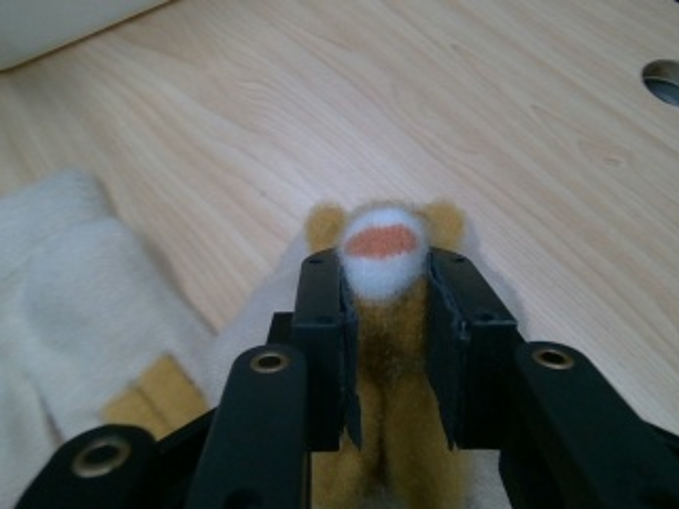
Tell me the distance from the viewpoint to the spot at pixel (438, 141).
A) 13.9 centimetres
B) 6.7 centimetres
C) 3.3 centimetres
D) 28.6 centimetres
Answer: D
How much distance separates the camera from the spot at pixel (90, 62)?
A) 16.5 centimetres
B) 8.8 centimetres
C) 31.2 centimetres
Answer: C
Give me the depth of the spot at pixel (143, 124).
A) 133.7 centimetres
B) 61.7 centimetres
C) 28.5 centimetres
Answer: C
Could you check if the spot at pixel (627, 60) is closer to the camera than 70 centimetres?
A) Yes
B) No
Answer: A
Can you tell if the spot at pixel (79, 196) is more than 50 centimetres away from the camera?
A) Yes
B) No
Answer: B
